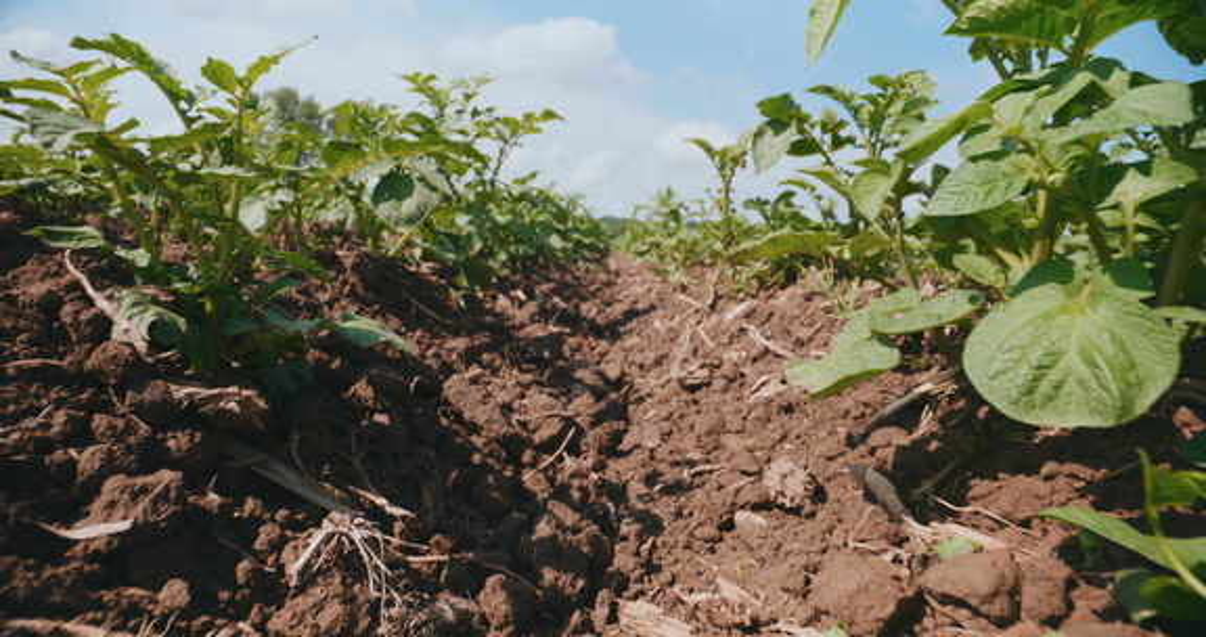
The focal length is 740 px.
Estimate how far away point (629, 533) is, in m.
0.329
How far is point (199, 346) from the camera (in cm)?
28.8
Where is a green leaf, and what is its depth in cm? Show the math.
Location: (1073, 357)
Edges: (964, 357), (1179, 355)
Span in the image = √((1179 − 964)² + (357 − 355)²) = 215 px
True span ≈ 6.5 cm
Distance = focal length × true span ÷ span in the image = 740 × 6.5 ÷ 215 = 22.4 cm
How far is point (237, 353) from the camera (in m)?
0.307
